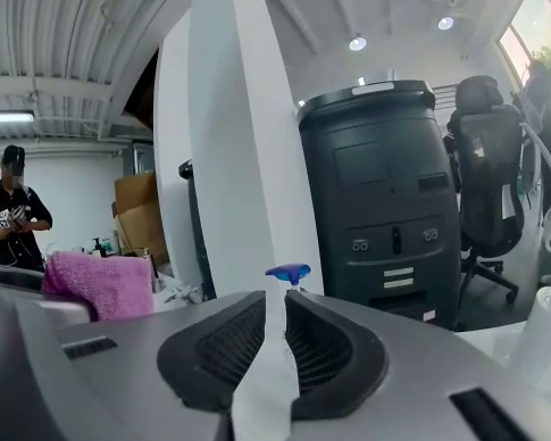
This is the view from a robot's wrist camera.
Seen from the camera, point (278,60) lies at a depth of 43 cm.
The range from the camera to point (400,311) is 48 cm.
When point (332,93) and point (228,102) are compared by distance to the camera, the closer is point (228,102).
